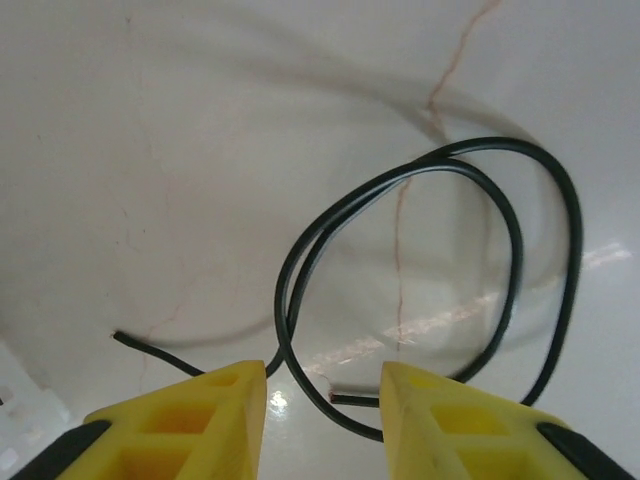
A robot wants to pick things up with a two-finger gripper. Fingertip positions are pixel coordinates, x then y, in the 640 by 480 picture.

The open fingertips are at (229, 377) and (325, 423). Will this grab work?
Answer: No

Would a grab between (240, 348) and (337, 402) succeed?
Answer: No

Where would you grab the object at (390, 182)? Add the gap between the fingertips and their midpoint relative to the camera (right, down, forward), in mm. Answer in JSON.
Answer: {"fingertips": [[252, 264], [349, 296]], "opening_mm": 33, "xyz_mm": [-6, 13, 127]}

